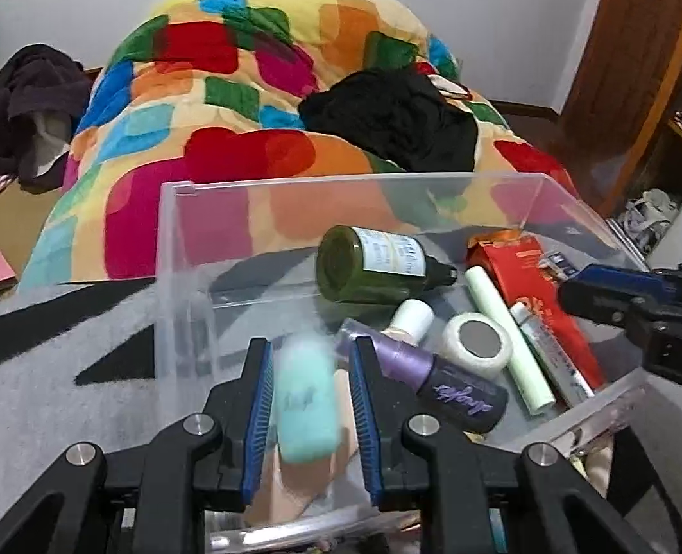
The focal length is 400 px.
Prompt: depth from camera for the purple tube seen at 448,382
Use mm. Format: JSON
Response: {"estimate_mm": 170}

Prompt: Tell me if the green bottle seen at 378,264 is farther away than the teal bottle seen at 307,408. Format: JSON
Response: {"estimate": true}

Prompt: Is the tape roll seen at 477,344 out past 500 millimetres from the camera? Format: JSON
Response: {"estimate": false}

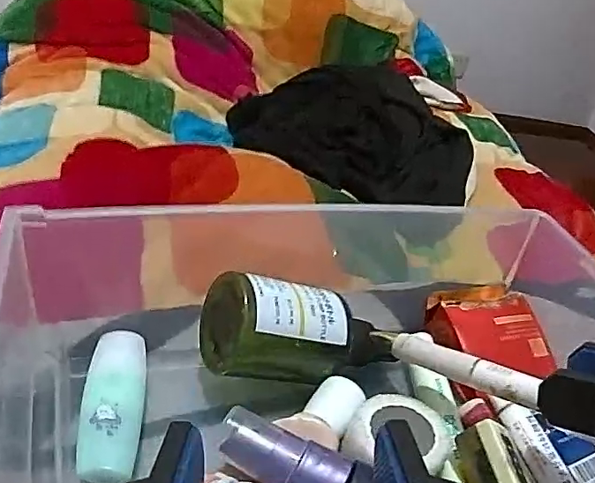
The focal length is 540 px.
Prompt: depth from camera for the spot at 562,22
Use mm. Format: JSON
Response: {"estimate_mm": 1925}

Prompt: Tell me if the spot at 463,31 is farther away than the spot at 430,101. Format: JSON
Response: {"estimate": true}

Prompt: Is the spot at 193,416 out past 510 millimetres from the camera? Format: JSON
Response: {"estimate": false}

